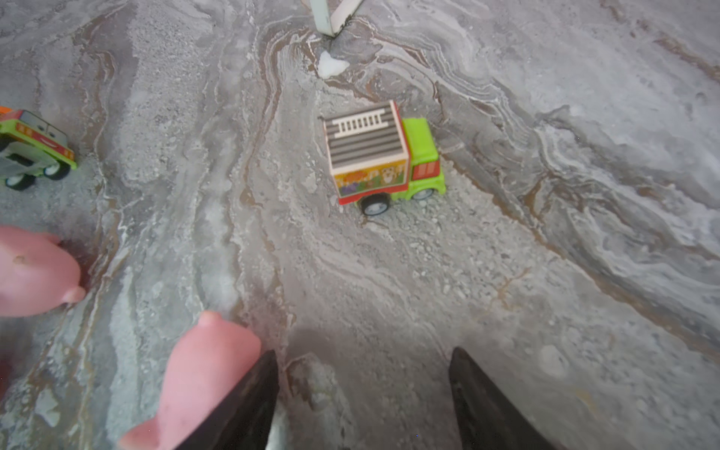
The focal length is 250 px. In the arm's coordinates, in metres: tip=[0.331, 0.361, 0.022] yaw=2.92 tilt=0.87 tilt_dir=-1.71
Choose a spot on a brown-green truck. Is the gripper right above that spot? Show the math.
Brown-green truck: at (383, 156)
Spot straight below the gripper: (363, 363)
Offset right in the picture ≈ 0.010 m
Offset up in the picture ≈ 0.065 m
Picture right, in the arm's axes = (cos(yaw), sin(yaw)) = (cos(2.92), sin(2.92)) = (-0.976, 0.220)
Picture up, in the arm's axes = (-sin(yaw), cos(yaw)) = (-0.220, -0.976)
Move = offset right × picture right + offset up × picture up = 0.010 × (-0.976, 0.220) + 0.065 × (-0.220, -0.976) = (-0.024, -0.061) m
Target = tip + move = (0.331, 0.361) + (-0.024, -0.061) = (0.307, 0.300) m
Distance to move = √((-0.024)² + (-0.061)²) = 0.066 m
Lined up (within 0.02 m)? 0.066 ≥ 0.02, so no
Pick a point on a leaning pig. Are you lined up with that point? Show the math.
Leaning pig: at (206, 374)
Spot straight below the gripper: (363, 363)
Offset right in the picture ≈ -0.052 m
Offset up in the picture ≈ -0.002 m
Picture right, in the arm's axes = (cos(yaw), sin(yaw)) = (cos(2.92), sin(2.92)) = (-0.976, 0.220)
Picture up, in the arm's axes = (-sin(yaw), cos(yaw)) = (-0.220, -0.976)
Move = offset right × picture right + offset up × picture up = -0.052 × (-0.976, 0.220) + (-0.002) × (-0.220, -0.976) = (0.051, -0.009) m
Target = tip + move = (0.331, 0.361) + (0.051, -0.009) = (0.382, 0.352) m
Distance to move = √(0.051² + (-0.009)²) = 0.052 m
Lined up (within 0.02 m)? 0.052 ≥ 0.02, so no
